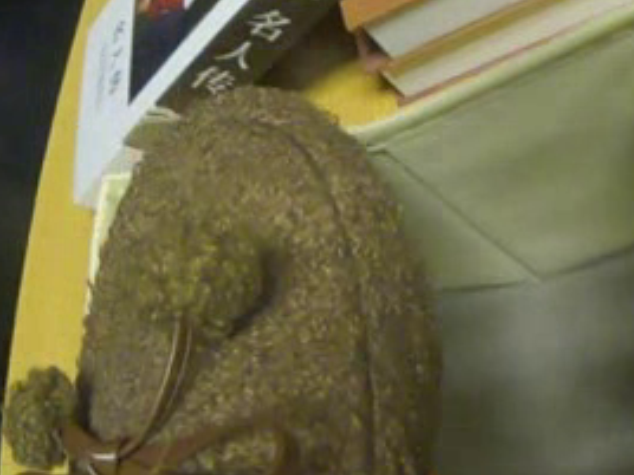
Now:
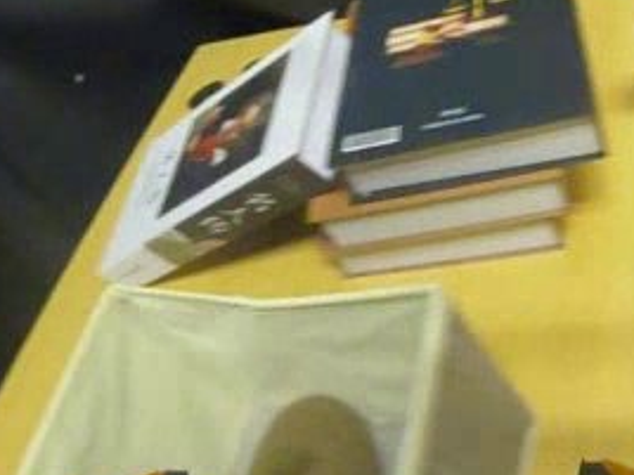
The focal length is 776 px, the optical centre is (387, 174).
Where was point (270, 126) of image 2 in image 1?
out of view
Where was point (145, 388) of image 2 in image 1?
hidden
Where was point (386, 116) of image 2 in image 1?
out of view
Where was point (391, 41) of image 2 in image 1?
out of view
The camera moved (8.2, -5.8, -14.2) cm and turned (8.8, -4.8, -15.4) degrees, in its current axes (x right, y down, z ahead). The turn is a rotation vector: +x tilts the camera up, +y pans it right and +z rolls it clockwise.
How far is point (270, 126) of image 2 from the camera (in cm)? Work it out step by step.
Same point in image 1: out of view, so can't triangulate
Depth by eye ≈ 56.0 cm
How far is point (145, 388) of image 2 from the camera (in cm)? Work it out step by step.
Same point in image 1: hidden, so can't triangulate
Depth by eye ≈ 40.0 cm
